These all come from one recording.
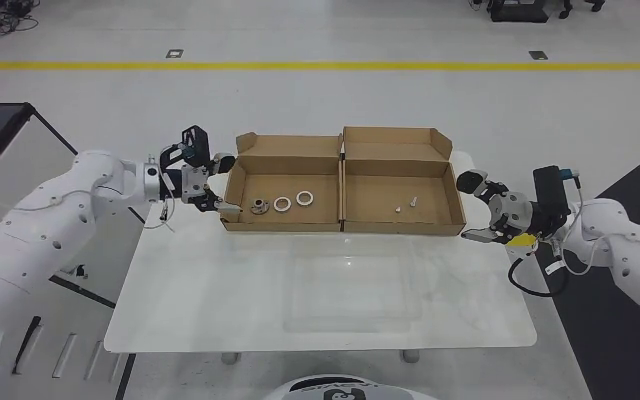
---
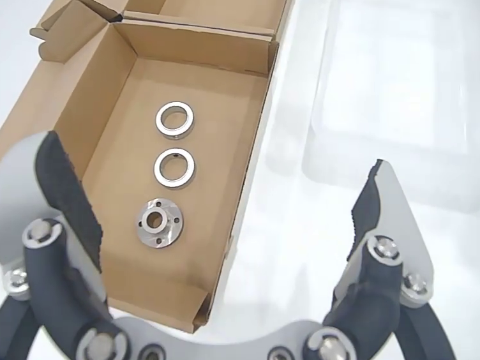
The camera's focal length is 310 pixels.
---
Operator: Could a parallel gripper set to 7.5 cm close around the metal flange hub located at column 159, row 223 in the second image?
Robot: Yes.
